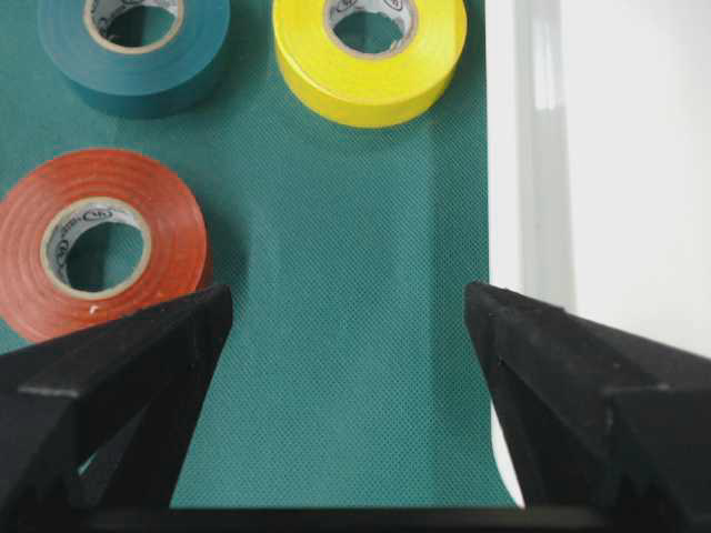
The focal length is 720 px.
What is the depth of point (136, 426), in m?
0.13
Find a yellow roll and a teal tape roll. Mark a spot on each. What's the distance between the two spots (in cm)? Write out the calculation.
Yellow roll: pixel (357, 89), depth ~ 26.5 cm
Teal tape roll: pixel (153, 80), depth ~ 26.2 cm
Difference in the image plane ~ 7.4 cm
Depth difference = 26.5 - 26.2 = 0.3 cm
Total distance = sqrt(difference in the image plane**2 + depth difference**2) = sqrt(7.4**2 + 0.3**2) = 7.4 cm
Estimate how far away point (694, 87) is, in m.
0.29
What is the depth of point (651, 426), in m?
0.08
